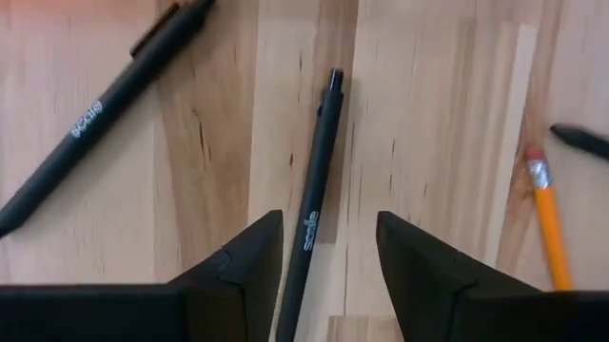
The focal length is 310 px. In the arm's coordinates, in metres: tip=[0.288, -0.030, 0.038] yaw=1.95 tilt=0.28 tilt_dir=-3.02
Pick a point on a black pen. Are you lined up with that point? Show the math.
Black pen: at (174, 29)
Where the gripper would land: (323, 209)
Offset right in the picture ≈ -0.063 m
Offset up in the picture ≈ 0.079 m
Picture right, in the arm's axes = (cos(yaw), sin(yaw)) = (cos(1.95), sin(1.95)) = (-0.370, 0.929)
Picture up, in the arm's axes = (-sin(yaw), cos(yaw)) = (-0.929, -0.370)
Move = offset right × picture right + offset up × picture up = -0.063 × (-0.370, 0.929) + 0.079 × (-0.929, -0.370) = (-0.050, -0.088) m
Goal = tip + move = (0.288, -0.030) + (-0.050, -0.088) = (0.238, -0.118) m
Distance to move = √((-0.050)² + (-0.088)²) = 0.101 m
Lined up (within 0.02 m)? 0.101 ≥ 0.02, so no
